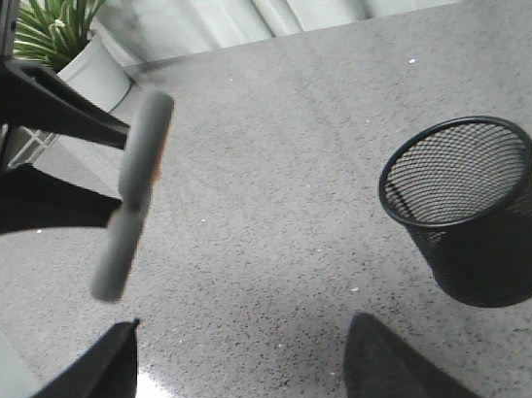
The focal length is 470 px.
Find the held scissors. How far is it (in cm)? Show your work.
Location: (132, 195)
Edge pixels: (106, 301), (158, 92)
Span in pixels = sqrt((158 - 106)^2 + (301 - 92)^2) = 215 px
Actual span ≈ 7.5 cm
Distance = focal length * actual span / span in pixels = 470 * 7.5 / 215 = 16.4 cm
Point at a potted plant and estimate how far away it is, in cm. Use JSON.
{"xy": [65, 44], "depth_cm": 97.5}
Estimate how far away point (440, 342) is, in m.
0.323
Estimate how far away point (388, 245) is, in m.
0.398
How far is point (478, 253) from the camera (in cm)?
28.4
